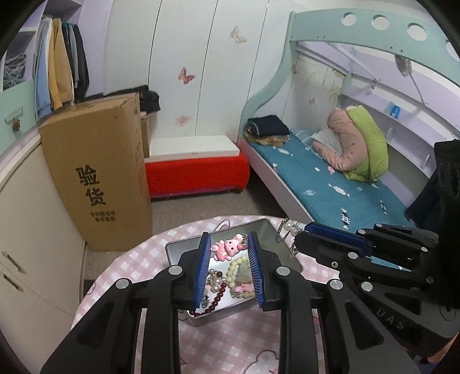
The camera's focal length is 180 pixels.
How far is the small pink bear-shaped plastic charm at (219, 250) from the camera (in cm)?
13.5
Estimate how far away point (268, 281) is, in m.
0.076
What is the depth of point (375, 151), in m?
1.049
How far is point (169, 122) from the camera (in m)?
1.293
